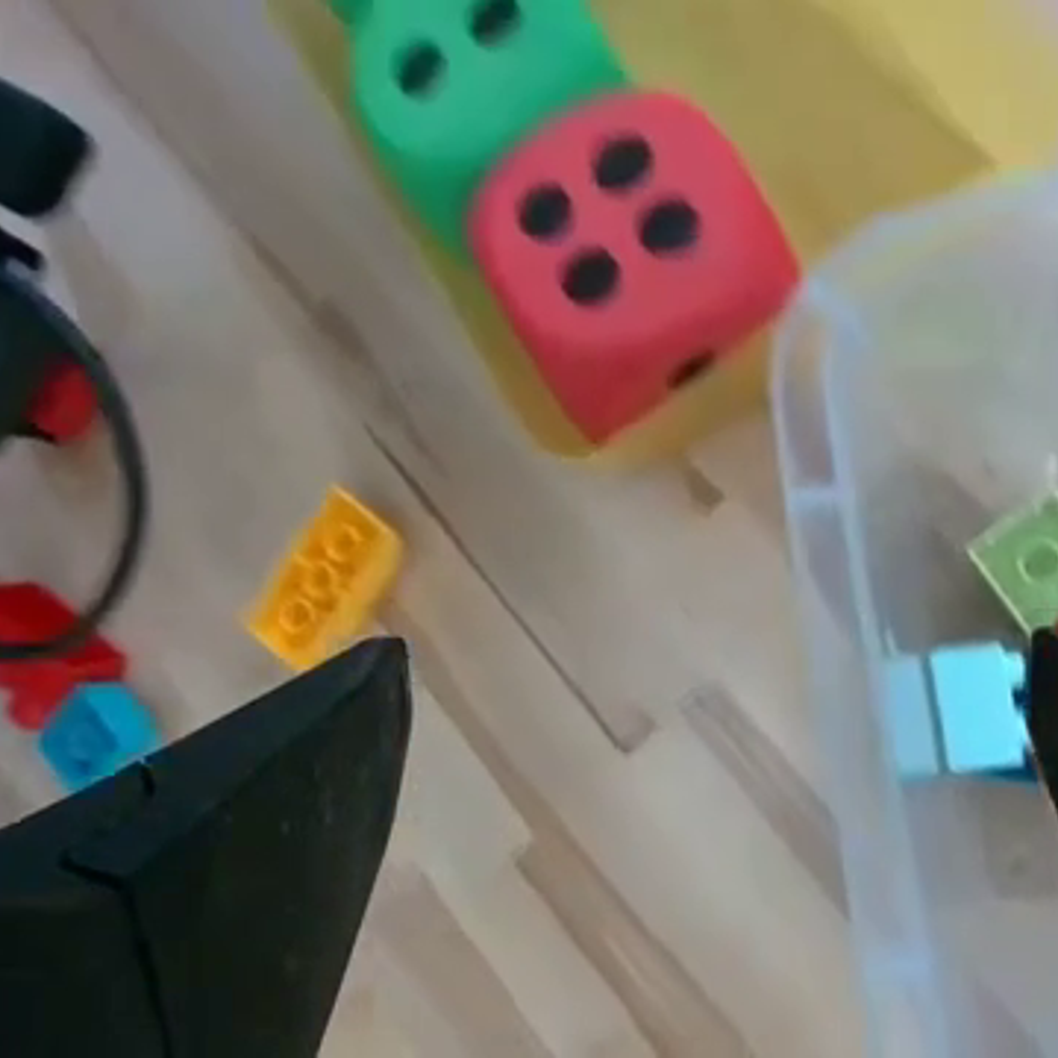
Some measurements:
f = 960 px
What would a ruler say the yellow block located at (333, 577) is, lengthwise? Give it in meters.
0.064 m
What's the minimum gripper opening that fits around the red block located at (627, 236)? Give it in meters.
0.076 m
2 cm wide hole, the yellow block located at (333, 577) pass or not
nope
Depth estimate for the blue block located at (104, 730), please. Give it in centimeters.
37.0 cm
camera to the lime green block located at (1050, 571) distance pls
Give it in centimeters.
28.3 cm
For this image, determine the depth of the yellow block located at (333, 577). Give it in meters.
0.352 m
